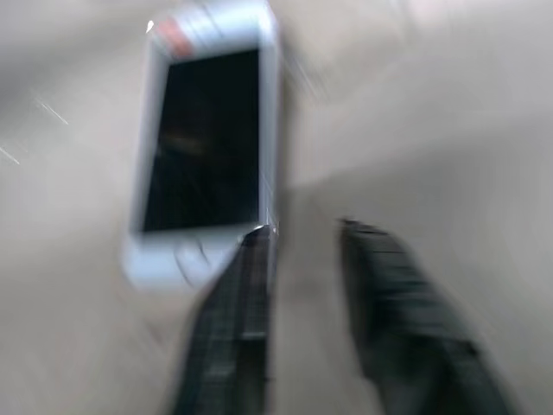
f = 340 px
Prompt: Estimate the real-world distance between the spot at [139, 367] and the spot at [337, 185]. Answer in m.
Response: About 0.093 m

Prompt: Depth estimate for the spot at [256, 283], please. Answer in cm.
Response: About 6.9 cm

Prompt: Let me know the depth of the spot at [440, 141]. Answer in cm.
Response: About 12.3 cm

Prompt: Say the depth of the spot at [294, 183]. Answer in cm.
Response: About 13.1 cm

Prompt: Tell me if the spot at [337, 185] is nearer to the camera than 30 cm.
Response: Yes

